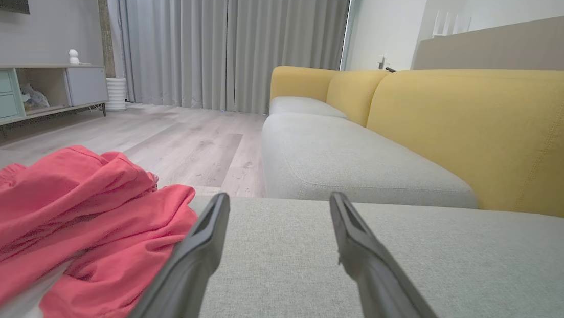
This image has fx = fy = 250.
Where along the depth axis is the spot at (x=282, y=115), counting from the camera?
approx. 1.5 m

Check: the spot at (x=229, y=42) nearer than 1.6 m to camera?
no

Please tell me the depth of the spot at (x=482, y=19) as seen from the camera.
approx. 1.5 m

